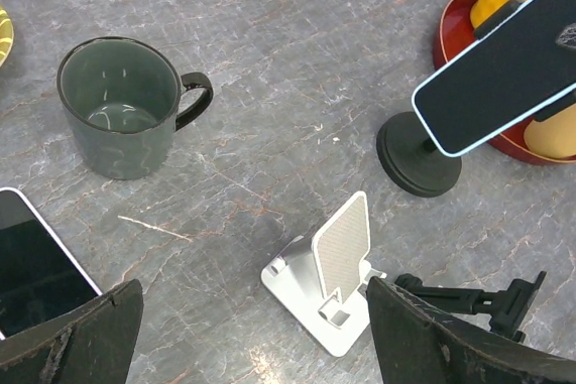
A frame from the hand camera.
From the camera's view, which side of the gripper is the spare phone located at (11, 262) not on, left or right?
right
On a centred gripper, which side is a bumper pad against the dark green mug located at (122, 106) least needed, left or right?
right
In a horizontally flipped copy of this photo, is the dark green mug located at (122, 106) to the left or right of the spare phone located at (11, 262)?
left
